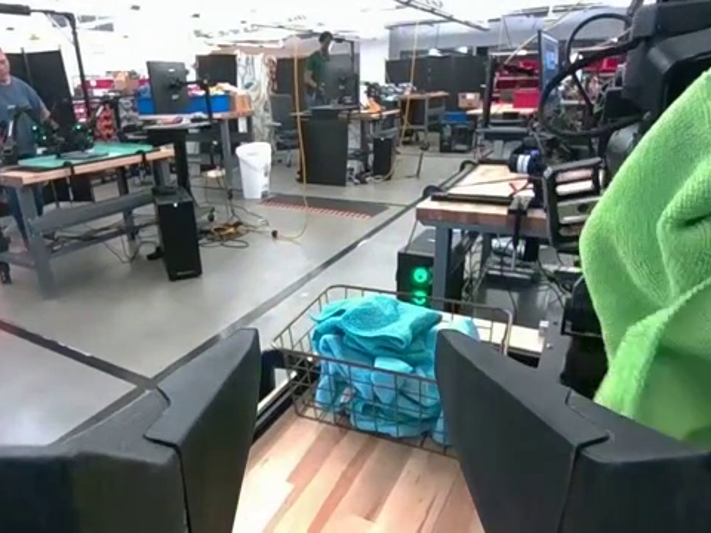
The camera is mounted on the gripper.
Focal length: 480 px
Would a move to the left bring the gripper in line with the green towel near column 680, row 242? no
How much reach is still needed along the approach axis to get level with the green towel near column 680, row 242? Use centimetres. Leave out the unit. 8.7
